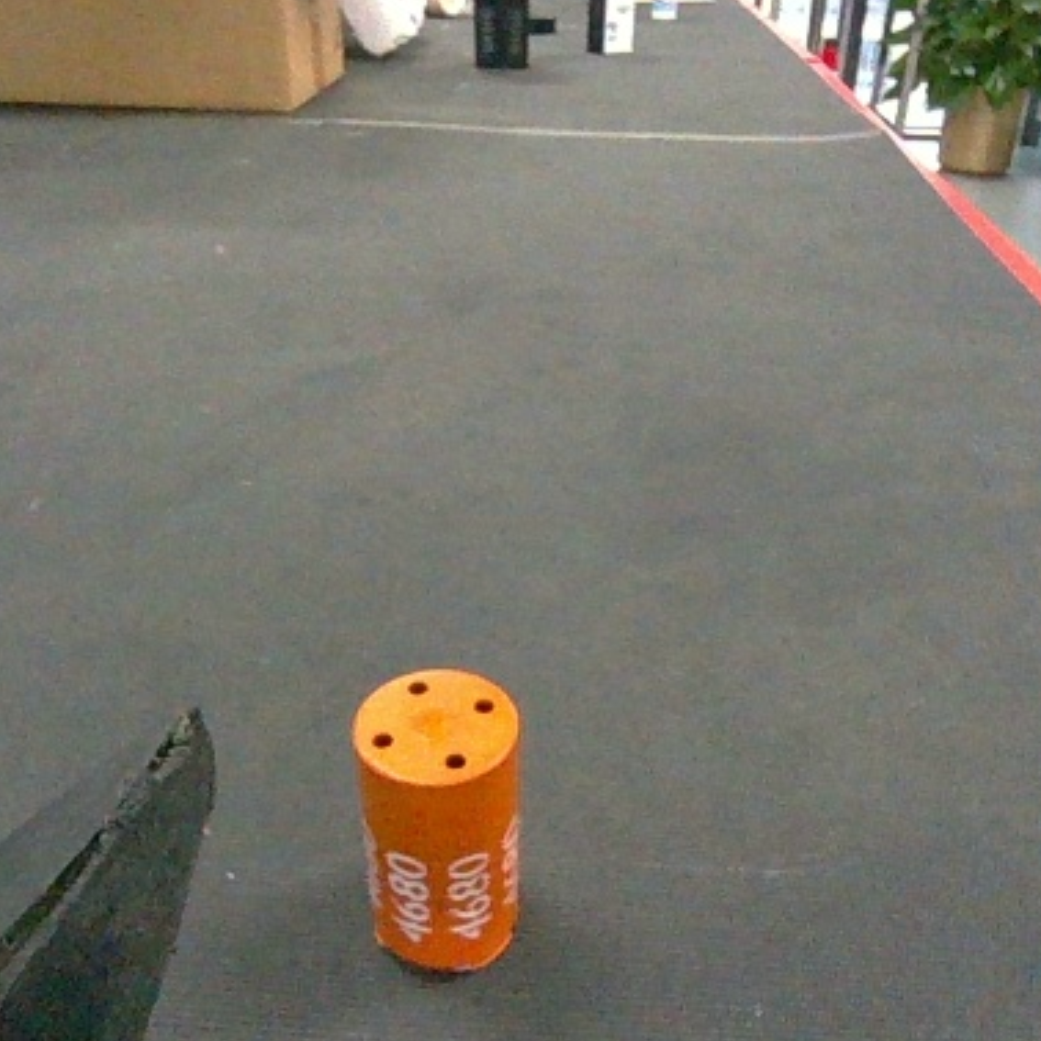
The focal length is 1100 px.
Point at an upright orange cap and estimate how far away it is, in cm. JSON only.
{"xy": [439, 816], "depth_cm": 28.9}
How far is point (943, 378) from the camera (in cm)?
72.6
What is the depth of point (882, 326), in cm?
80.5
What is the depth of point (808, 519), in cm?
56.1
